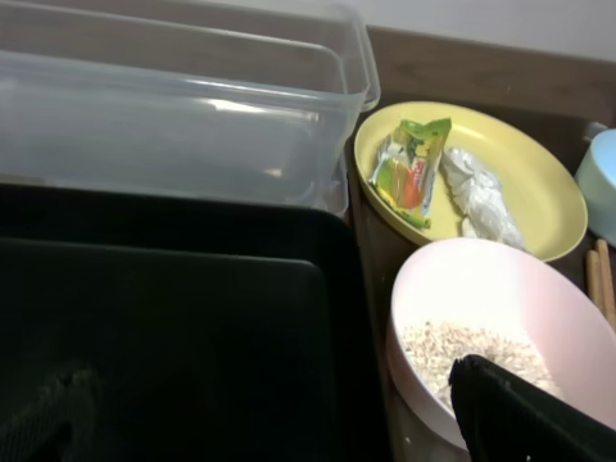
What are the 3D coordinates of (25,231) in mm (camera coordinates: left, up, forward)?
(177, 0, 245)

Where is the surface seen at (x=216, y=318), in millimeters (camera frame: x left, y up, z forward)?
(54, -51, 240)

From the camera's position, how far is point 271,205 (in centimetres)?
25.4

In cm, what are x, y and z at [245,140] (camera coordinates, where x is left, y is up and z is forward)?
(3.9, 5.7, 25.9)

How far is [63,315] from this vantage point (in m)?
0.223

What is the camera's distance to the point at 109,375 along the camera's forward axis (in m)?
0.208

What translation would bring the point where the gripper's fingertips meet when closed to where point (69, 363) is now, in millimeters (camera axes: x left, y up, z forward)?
(115, -36, 112)

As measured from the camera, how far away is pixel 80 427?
0.086 meters

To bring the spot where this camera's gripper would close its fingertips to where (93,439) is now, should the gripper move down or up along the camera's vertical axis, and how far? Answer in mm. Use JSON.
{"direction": "down", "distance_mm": 65}

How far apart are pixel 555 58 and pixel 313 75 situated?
0.398 meters

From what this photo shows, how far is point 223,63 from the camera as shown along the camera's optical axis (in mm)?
343

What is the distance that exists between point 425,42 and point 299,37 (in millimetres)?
268

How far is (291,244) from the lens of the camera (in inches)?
10.76

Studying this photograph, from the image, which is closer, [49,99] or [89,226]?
[49,99]

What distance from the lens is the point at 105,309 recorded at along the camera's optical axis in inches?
9.05

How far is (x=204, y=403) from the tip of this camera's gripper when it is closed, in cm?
13.4

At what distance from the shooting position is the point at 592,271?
1.033 ft

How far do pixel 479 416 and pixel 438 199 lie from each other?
27.1 centimetres

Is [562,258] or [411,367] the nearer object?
[411,367]

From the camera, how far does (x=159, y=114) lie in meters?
0.239

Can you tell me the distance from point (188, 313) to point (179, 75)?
0.439 feet

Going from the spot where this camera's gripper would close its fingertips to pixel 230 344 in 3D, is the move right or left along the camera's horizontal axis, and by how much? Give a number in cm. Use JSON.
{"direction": "left", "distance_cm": 3.5}

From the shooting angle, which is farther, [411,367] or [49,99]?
[49,99]

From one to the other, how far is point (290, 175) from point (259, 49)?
0.397 ft

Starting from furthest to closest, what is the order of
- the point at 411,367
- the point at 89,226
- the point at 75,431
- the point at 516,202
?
the point at 516,202, the point at 89,226, the point at 411,367, the point at 75,431

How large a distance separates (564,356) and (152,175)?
28.4cm

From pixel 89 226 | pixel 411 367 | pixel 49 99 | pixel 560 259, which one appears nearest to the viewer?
pixel 411 367
